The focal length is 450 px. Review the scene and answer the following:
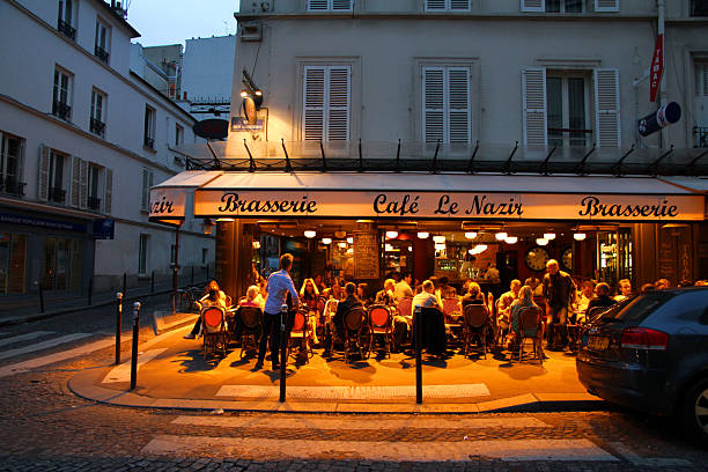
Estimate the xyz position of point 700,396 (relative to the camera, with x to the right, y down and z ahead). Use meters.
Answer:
(3.12, 1.44, 4.03)

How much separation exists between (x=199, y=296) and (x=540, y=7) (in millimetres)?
14207

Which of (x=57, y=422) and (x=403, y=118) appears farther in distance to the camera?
(x=403, y=118)

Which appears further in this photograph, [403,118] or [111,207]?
[111,207]

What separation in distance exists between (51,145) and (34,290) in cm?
555

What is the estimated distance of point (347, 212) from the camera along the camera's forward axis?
26.2ft

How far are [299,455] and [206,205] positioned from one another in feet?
17.6

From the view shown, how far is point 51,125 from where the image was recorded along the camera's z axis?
17141 millimetres

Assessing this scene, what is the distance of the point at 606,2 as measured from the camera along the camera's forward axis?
1032 centimetres

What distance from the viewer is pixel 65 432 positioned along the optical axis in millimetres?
4527

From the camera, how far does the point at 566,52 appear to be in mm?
10281

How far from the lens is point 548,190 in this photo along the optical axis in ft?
26.5

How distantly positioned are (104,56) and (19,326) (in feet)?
44.9

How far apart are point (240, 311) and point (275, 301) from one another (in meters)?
1.24

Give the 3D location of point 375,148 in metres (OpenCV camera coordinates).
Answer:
(0.47, -1.90, 9.73)

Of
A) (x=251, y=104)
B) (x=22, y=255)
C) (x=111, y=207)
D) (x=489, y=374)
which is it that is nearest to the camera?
(x=489, y=374)

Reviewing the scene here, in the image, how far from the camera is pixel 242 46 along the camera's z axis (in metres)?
10.4

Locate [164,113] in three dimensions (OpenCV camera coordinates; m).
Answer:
(-11.00, -7.10, 26.02)

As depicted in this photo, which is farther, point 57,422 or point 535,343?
point 535,343

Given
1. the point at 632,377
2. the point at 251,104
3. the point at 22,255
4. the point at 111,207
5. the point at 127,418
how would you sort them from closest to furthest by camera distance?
1. the point at 632,377
2. the point at 127,418
3. the point at 251,104
4. the point at 22,255
5. the point at 111,207

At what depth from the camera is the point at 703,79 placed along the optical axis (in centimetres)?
1041

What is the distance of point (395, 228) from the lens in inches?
426

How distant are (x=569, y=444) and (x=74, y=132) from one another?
20.6 m
